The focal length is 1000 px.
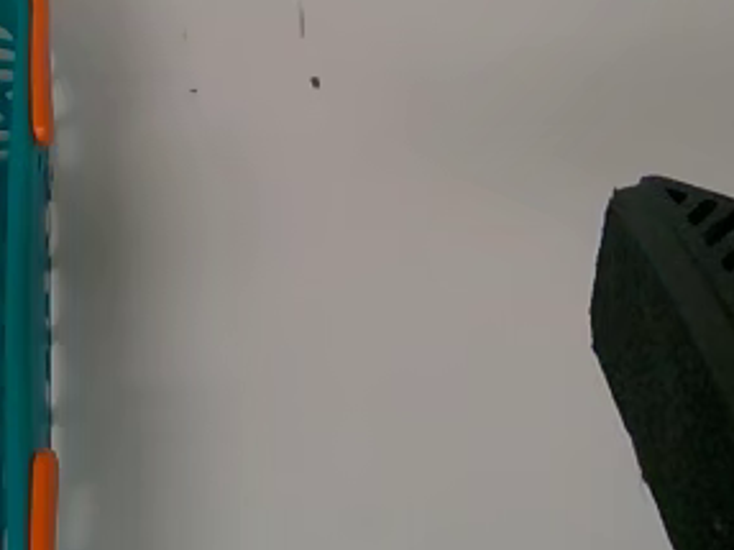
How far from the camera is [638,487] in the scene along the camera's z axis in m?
0.398

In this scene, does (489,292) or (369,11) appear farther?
(369,11)

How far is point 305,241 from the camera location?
43.7cm

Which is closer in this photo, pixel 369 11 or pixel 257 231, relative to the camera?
pixel 257 231

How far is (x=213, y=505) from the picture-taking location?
15.76 inches

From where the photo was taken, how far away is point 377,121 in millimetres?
456

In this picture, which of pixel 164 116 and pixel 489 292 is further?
pixel 164 116

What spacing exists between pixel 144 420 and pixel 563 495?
16.7 centimetres

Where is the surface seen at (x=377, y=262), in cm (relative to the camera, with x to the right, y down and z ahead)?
(0.4, -0.6, 43.3)

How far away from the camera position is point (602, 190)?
442mm

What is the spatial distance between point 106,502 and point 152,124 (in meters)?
0.169

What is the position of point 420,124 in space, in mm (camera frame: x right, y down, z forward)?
(24, -69, 455)

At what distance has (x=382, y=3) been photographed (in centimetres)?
47.8

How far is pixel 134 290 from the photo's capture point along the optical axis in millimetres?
433

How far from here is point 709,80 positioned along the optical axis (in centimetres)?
45.8

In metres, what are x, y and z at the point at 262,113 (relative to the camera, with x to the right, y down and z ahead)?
(-0.049, -0.075, 0.460)

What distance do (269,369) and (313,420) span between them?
0.028 m

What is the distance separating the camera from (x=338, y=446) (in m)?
0.407

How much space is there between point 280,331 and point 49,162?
4.72 inches

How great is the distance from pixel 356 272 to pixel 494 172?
7.6 cm

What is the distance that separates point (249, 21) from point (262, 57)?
0.87 inches
